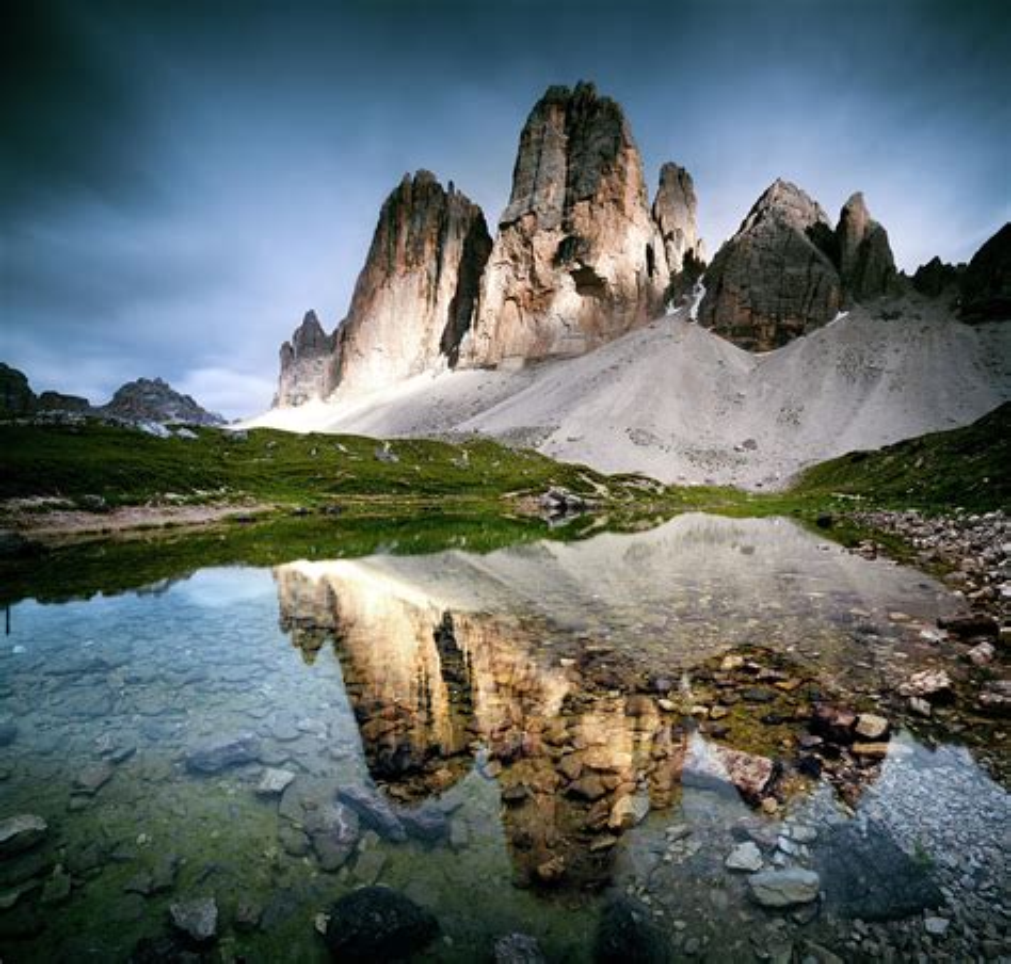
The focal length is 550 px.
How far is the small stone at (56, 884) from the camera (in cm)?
494.9
